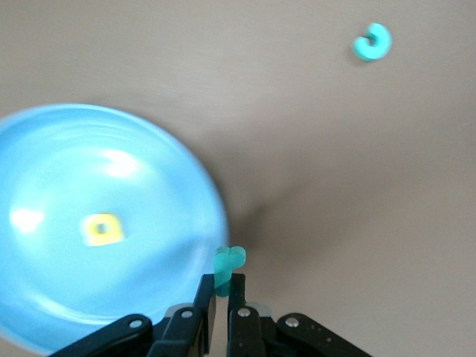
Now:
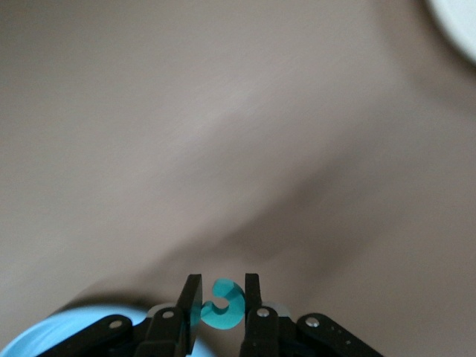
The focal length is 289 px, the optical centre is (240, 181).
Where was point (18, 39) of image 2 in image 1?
out of view
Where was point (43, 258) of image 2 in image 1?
[28, 53]
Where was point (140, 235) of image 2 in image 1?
[145, 45]
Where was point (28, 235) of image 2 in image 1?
[13, 22]
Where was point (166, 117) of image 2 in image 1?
out of view
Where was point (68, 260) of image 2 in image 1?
[58, 61]
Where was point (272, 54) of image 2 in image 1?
out of view
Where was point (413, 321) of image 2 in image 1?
[401, 181]
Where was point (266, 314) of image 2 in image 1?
on the gripper
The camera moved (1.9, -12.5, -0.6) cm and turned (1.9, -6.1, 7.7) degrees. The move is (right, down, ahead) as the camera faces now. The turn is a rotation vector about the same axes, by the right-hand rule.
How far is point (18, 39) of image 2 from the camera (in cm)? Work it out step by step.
Match in image 1: out of view, so can't triangulate
Depth by eye ≈ 20.6 cm
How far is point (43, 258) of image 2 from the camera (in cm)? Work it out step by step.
Match in image 1: (28, 53)
Lens distortion: small
With the camera's turn undone = (28, 53) rotated by (-1.9, 6.1, -7.7) degrees = (61, 98)
Parallax in y = 98 - 258 = -160 px
Pixels from centre = 98 - 181 = -83 px
Depth = (focal length × move down - pixels from centre × move ahead) / parallax = (289 × (-12.5) - (-83) × (-0.6)) / (-160) = (-3612.5 - 49.8) / (-160) = -3662.3 / (-160) = 22.9 cm
